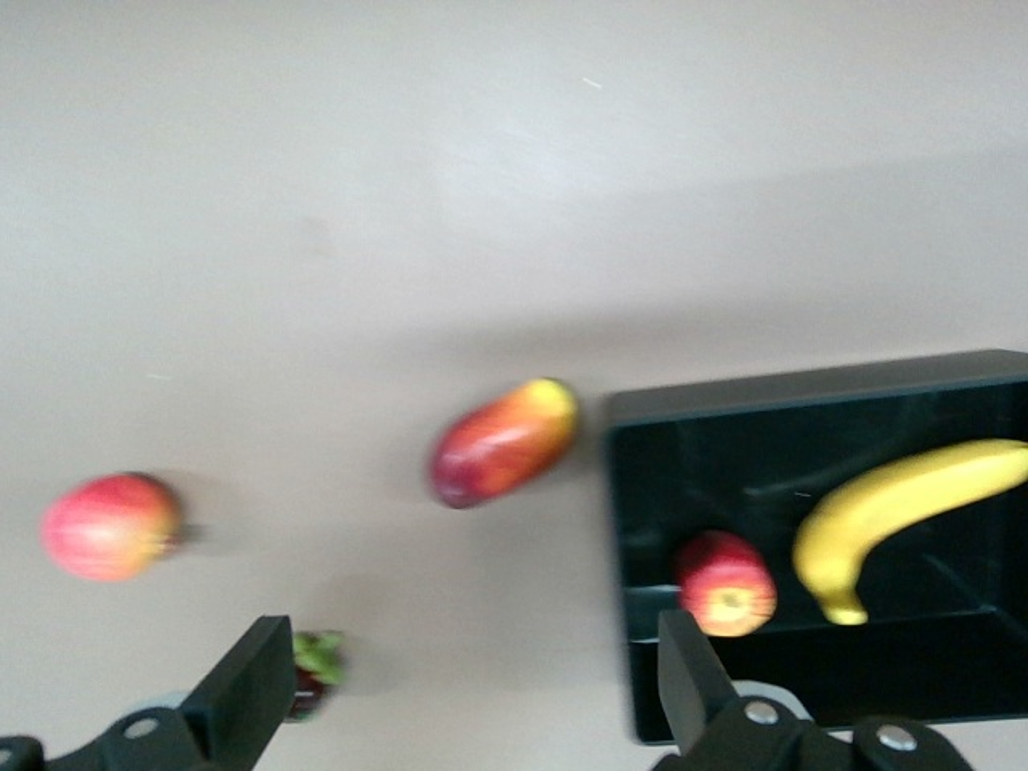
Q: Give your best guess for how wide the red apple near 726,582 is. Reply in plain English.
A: For the red apple near 726,582, the width is 2.6 inches.
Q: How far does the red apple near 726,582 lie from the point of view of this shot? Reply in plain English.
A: In this image, the depth of the red apple near 726,582 is roughly 17.5 inches.
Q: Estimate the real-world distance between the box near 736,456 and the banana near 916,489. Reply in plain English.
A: In the real scene, the box near 736,456 and the banana near 916,489 are separated by 4.8 inches, point to point.
